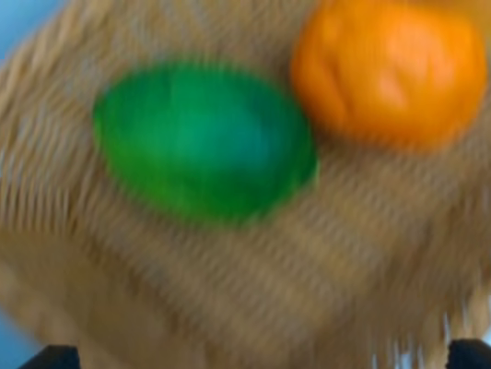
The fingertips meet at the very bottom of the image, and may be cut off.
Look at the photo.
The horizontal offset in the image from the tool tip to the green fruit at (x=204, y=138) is 0.7 inches to the left.
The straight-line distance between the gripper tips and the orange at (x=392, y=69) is 3.9 inches.
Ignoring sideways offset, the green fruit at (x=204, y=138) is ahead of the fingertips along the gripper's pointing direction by 3.7 inches.
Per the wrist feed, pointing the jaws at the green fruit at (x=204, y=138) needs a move up.
